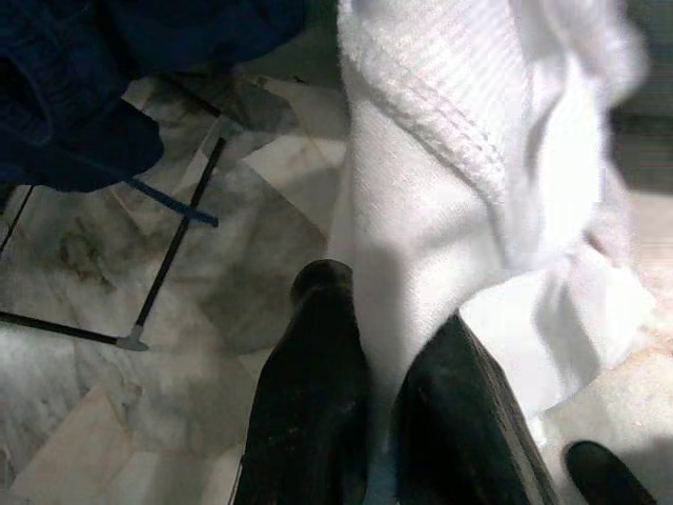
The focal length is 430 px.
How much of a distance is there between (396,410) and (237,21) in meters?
0.373

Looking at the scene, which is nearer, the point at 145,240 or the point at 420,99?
the point at 420,99

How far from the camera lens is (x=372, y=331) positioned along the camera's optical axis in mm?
62

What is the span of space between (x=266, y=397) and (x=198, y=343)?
2.779 feet

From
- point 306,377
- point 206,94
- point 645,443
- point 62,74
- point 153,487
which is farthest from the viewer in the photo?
point 206,94

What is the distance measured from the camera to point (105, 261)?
3.189 ft

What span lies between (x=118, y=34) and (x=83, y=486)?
89.3cm

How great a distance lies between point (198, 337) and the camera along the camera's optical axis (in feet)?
2.780

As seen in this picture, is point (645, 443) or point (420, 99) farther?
point (645, 443)

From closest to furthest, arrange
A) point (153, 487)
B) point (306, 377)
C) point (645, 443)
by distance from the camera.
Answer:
point (306, 377) → point (645, 443) → point (153, 487)

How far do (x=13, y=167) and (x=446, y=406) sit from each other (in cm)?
46.0

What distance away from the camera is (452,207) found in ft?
0.205

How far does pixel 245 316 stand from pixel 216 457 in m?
0.259

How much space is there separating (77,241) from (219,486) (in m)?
0.667

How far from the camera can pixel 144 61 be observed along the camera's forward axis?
1.209 ft

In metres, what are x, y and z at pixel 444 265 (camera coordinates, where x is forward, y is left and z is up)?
(0.063, -0.015, -0.002)

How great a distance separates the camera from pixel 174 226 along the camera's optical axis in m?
0.924

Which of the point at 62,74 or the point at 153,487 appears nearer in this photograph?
the point at 62,74

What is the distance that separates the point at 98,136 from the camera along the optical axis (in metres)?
0.366

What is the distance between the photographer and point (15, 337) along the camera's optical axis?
3.394 feet

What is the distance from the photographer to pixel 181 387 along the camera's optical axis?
2.737 ft

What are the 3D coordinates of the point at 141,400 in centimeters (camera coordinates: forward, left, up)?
(85.7, 40.1, -29.6)

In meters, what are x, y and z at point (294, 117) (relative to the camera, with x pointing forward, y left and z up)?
(0.886, 0.094, 0.282)
